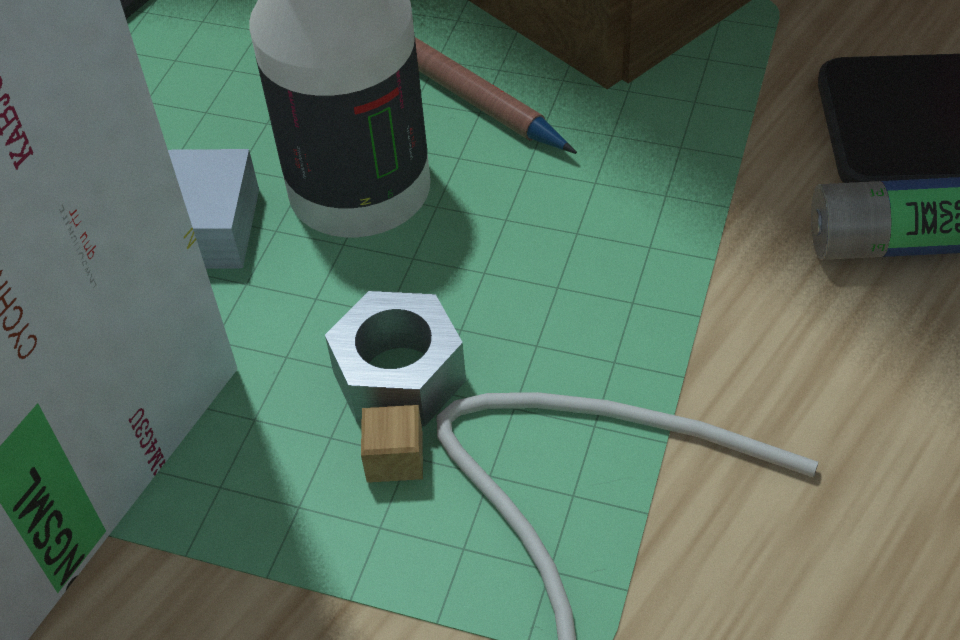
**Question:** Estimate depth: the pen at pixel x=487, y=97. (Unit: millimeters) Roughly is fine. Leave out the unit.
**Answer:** 499

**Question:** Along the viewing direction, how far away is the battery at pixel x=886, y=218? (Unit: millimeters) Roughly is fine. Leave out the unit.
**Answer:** 432

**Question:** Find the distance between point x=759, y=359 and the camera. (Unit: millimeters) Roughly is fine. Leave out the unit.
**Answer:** 425

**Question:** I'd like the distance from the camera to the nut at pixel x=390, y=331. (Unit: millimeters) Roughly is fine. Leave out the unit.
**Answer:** 428

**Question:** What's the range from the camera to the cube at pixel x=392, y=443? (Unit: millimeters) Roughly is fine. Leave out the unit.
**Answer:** 390

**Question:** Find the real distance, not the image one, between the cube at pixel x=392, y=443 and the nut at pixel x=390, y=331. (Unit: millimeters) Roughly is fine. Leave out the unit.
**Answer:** 51

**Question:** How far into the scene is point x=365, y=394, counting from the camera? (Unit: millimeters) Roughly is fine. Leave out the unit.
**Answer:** 404

